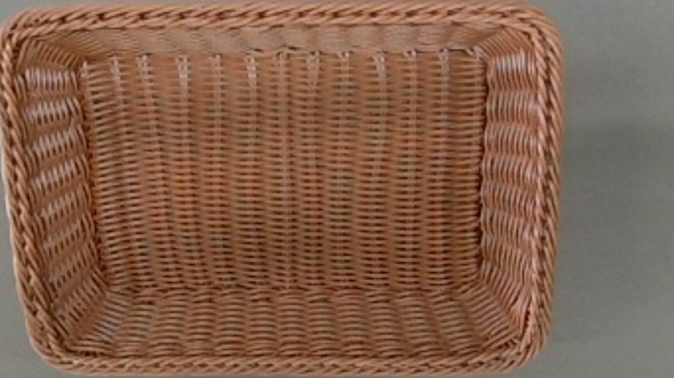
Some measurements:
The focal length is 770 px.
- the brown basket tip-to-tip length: 13.5in
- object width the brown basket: 9.4in
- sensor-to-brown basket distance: 17.6in
